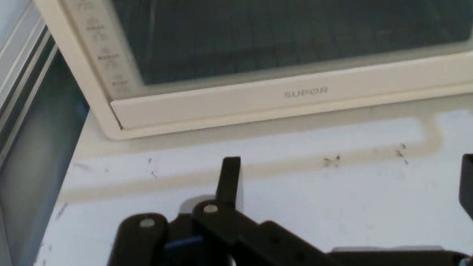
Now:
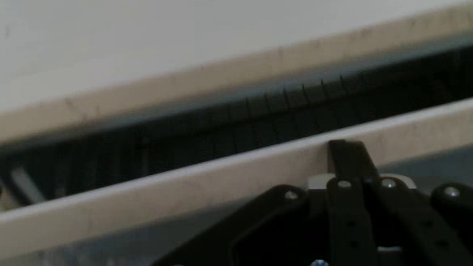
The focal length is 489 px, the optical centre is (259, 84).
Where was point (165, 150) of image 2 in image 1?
out of view
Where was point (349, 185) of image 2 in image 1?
on the gripper
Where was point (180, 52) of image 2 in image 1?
out of view
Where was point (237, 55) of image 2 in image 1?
out of view
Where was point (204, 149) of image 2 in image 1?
out of view
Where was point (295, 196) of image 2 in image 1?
on the gripper
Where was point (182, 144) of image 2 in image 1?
out of view
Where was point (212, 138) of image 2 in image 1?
out of view
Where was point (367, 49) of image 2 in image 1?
out of view
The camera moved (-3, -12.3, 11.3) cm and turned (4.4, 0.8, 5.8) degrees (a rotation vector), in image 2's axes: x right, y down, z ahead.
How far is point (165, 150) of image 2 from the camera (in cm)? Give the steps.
Same point in image 1: out of view, so can't triangulate
Depth by eye ≈ 53.9 cm
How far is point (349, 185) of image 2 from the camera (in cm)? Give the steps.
Same point in image 1: it moves with the camera, so can't triangulate
Depth by eye ≈ 14.1 cm
